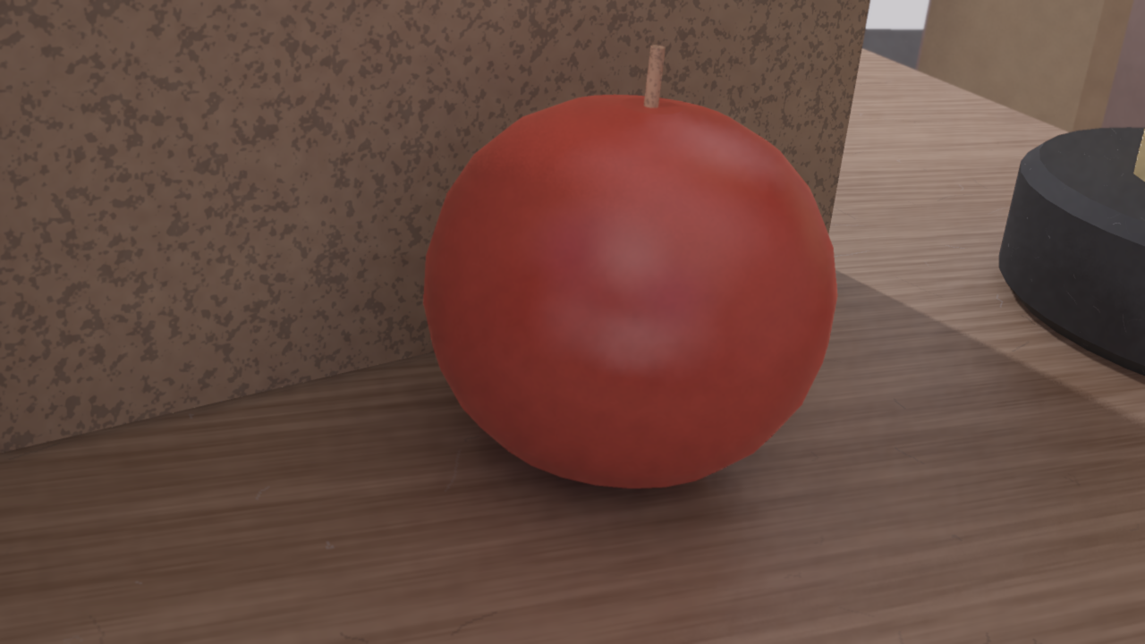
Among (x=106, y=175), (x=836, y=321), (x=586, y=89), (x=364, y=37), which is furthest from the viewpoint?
(x=836, y=321)

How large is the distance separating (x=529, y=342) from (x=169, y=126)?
0.076 metres

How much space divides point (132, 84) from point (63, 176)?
0.019 metres

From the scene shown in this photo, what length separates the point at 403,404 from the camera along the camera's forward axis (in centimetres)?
27.0

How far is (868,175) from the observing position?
45.3 cm

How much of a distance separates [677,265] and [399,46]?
0.082 meters

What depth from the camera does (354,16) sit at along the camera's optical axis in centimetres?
25.0

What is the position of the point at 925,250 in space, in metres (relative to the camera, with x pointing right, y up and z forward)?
(0.101, 0.020, 0.388)

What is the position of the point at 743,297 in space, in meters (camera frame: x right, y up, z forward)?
(0.027, 0.004, 0.213)

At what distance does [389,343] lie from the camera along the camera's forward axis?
0.930 feet

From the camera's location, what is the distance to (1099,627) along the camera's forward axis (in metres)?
0.221

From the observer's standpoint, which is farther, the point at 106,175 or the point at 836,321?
the point at 836,321

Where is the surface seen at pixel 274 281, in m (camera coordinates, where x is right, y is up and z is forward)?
(-0.057, 0.008, 0.260)

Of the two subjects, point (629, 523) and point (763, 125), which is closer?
point (629, 523)

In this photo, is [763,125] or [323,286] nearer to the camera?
[323,286]

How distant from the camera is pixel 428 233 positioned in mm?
279

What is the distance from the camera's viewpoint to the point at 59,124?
22.2 cm

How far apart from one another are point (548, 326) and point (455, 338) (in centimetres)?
2.1

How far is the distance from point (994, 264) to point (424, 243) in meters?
0.181

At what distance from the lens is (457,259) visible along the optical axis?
225 mm

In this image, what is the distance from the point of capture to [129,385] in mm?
248

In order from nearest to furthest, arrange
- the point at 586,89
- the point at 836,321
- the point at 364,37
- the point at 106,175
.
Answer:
the point at 106,175 → the point at 364,37 → the point at 586,89 → the point at 836,321
